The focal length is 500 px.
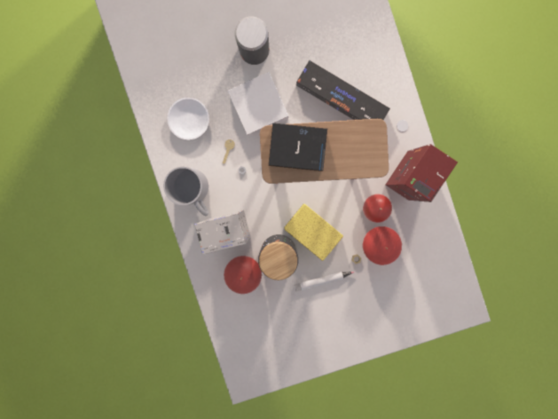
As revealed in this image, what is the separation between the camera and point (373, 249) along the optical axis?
3.404ft

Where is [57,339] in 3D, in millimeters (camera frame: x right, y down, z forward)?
(-861, 505, 1927)

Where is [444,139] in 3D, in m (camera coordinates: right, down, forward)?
(0.630, -0.264, 1.890)

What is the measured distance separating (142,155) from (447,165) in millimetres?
1285

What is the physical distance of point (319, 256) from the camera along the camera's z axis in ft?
3.51

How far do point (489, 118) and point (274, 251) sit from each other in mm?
1297

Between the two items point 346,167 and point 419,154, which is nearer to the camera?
point 346,167

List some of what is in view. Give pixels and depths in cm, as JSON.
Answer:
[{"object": "sponge", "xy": [313, 232], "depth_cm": 106.8}, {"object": "marker", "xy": [321, 280], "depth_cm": 109.5}, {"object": "box", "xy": [340, 94], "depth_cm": 105.5}, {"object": "jar", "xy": [278, 257], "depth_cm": 96.3}]

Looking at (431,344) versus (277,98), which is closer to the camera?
(277,98)

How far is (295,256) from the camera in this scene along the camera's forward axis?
964mm

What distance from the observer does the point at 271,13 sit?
108.9 centimetres

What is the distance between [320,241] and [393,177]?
0.20m

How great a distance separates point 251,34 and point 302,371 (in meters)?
0.73

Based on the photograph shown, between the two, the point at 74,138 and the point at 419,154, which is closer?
the point at 419,154

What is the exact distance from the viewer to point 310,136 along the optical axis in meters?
0.79

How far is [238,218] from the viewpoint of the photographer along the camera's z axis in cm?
95.0

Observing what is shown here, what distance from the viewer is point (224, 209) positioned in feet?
3.63

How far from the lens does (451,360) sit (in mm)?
1924
